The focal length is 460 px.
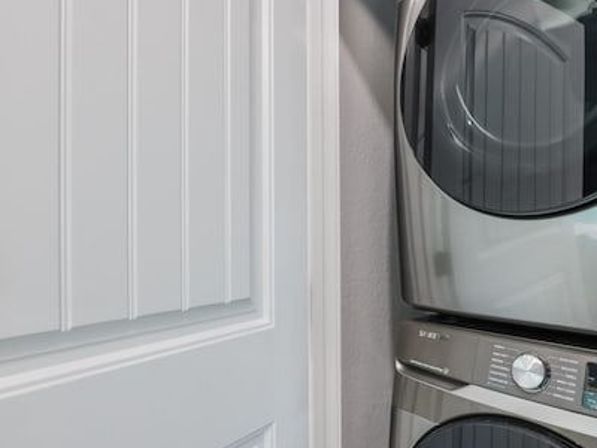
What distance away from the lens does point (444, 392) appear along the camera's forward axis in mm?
867

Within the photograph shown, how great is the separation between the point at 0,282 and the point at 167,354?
0.80 feet

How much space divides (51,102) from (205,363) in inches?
16.8

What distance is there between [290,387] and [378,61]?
2.82ft

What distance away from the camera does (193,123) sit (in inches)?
29.8

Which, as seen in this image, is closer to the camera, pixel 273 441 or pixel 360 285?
pixel 273 441

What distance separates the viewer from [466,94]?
34.9 inches

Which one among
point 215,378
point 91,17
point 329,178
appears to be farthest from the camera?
point 329,178

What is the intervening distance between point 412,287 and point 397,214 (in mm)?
167

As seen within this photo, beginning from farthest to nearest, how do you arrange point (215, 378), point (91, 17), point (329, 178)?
point (329, 178) > point (215, 378) > point (91, 17)

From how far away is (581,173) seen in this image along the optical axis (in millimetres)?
698

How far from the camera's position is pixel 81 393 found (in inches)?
23.5

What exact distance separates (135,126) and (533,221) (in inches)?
25.6

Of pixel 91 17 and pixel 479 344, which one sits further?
pixel 479 344

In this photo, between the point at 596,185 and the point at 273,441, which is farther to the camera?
the point at 273,441

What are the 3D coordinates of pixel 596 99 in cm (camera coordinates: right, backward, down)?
(48, -69, -20)

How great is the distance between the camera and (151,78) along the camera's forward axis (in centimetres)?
70

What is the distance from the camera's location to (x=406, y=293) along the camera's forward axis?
100cm

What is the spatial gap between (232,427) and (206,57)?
0.62m

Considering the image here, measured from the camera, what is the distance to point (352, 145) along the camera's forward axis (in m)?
1.16

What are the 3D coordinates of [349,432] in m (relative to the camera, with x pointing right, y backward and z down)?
(0.13, -1.14, 0.53)

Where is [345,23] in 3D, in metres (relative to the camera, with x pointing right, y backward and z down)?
(0.12, -1.16, -0.50)

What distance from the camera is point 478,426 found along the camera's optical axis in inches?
31.8
